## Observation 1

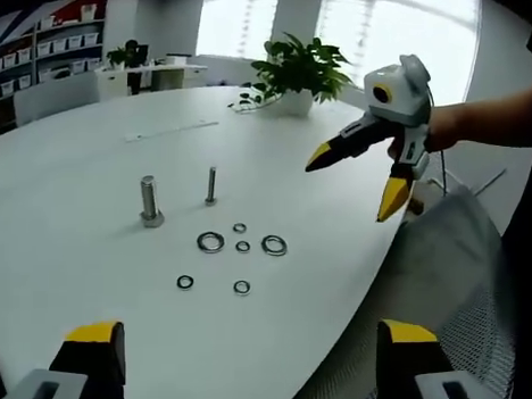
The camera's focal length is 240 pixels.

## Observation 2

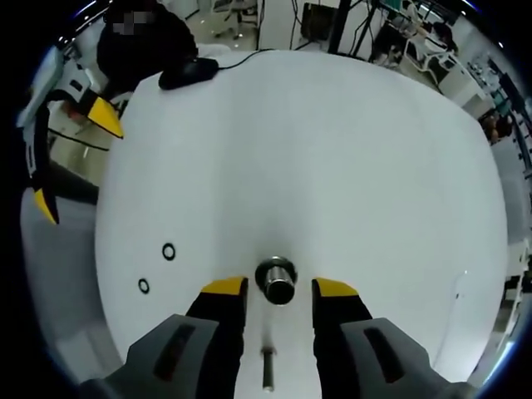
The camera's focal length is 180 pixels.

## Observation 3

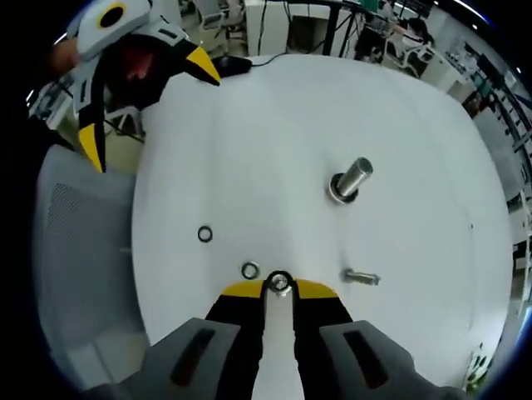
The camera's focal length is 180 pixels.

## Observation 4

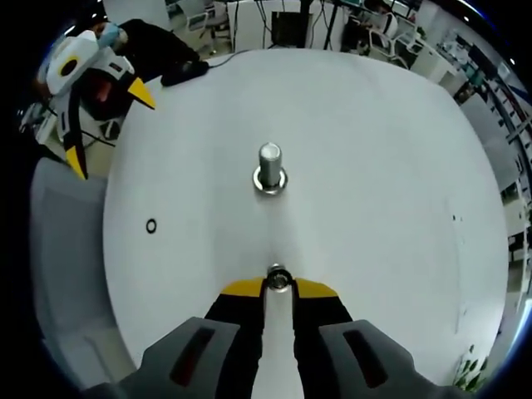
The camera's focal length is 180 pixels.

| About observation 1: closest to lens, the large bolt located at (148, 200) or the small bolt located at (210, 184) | the large bolt |
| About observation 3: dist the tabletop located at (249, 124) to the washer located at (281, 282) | 200 millimeters |
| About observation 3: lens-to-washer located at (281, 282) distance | 125 millimeters |
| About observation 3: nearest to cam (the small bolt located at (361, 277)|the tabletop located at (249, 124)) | the small bolt |
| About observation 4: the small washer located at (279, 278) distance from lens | 126 millimeters |
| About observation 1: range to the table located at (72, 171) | 362 millimeters |
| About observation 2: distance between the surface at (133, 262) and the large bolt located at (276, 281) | 182 millimeters |
